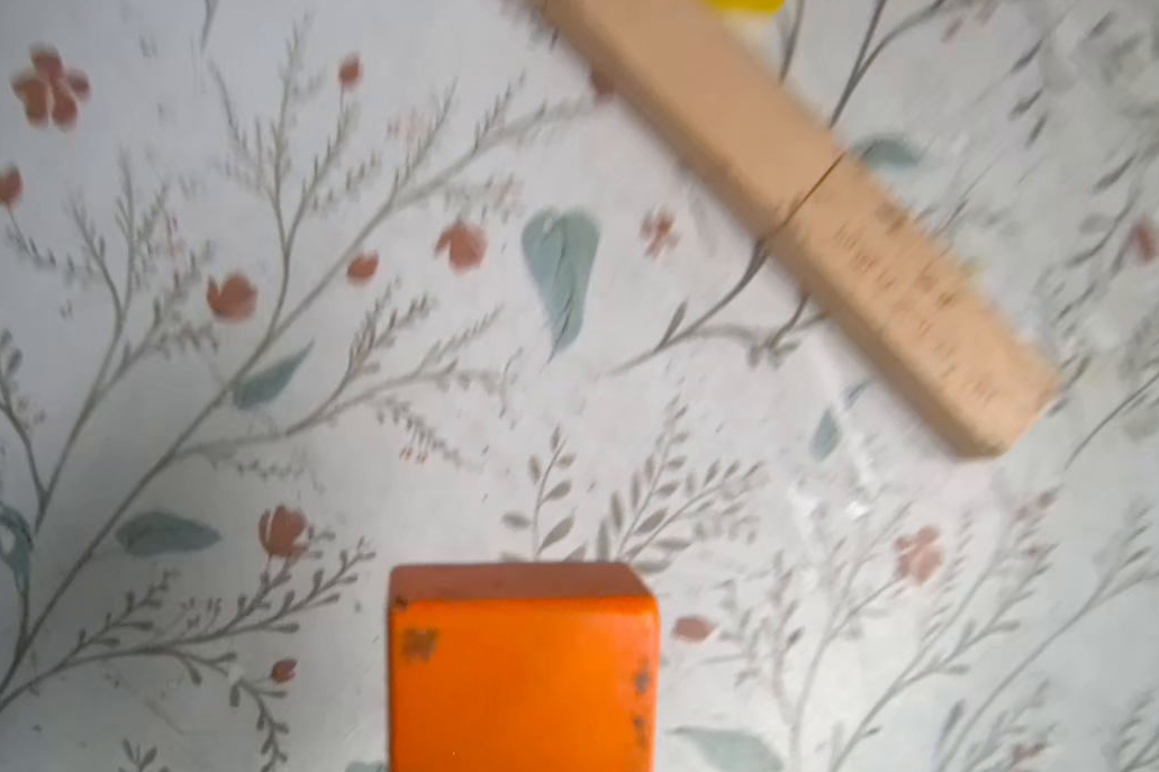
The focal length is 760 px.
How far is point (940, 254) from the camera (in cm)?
18.0
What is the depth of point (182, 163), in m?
0.176
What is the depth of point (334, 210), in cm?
17.9
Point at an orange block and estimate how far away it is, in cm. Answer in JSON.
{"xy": [518, 646], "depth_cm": 6.6}
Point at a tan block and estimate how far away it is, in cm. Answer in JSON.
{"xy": [862, 259], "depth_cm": 17.8}
